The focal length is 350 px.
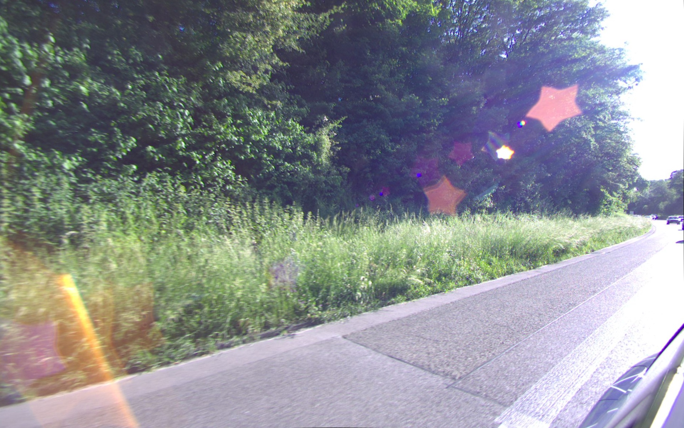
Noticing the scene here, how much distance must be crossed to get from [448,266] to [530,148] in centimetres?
1819

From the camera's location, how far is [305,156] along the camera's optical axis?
10.4m

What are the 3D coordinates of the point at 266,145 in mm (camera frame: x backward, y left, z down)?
(-9459, 1907, -1652)

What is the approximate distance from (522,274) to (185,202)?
8.27 metres

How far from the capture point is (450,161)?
1485 centimetres

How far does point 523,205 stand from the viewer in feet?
69.2

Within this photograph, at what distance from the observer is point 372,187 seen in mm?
13320

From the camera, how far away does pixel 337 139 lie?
11987mm

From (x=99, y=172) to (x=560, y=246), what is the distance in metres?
13.8

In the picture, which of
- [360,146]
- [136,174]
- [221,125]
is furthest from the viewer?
[360,146]

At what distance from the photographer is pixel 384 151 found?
13.6 m

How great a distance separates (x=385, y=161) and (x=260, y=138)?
5.42 metres

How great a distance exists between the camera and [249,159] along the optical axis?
9304 mm

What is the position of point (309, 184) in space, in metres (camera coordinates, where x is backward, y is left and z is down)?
(-10.49, 0.84, -0.71)

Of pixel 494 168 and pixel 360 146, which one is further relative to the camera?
pixel 494 168

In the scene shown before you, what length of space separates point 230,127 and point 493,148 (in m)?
15.3

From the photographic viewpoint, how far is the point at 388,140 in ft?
44.2

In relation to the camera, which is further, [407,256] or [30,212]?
[407,256]

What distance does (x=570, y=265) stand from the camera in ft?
34.6

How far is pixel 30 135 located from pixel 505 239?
446 inches

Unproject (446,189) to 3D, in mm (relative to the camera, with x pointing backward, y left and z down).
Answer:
(-14293, -4396, -774)

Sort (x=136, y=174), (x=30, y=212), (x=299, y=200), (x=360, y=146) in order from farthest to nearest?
(x=360, y=146), (x=299, y=200), (x=136, y=174), (x=30, y=212)

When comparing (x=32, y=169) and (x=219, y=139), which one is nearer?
(x=32, y=169)
